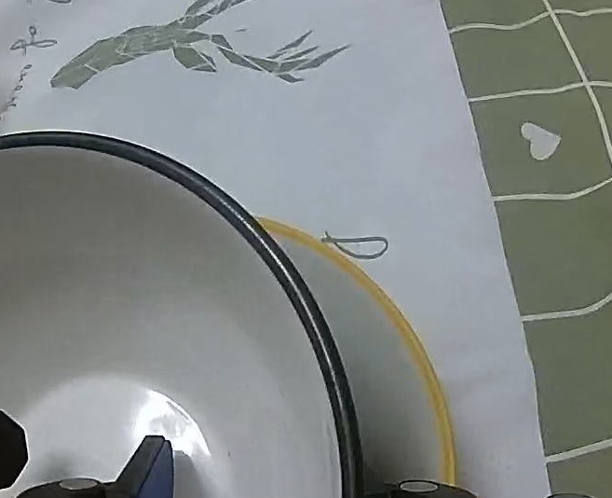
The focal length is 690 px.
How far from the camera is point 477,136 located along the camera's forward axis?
0.254 meters

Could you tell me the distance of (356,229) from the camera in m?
0.243

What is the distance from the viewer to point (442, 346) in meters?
0.207

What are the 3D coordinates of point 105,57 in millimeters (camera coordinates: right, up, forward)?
(-106, 104, 355)

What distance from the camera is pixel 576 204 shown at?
22.5 centimetres

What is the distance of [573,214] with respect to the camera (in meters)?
0.223

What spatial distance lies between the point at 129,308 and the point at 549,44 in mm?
211

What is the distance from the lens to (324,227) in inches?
9.72

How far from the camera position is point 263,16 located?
338mm

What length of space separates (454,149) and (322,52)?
8.8cm

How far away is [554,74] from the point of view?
26.2 cm

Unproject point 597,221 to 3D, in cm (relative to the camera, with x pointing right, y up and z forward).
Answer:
(9.7, 1.0, 21.8)

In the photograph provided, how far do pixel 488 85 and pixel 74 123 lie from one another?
19.6 cm

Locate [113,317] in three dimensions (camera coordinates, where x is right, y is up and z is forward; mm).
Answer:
(-45, -16, 157)

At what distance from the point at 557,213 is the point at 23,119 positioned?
0.270 metres

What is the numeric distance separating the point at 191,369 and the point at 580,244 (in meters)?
0.134

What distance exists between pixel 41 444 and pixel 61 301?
0.037m

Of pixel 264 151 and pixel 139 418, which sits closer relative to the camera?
pixel 139 418

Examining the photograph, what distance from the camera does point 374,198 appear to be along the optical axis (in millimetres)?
249

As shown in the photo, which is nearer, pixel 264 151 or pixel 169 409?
pixel 169 409

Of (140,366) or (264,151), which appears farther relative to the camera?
(264,151)
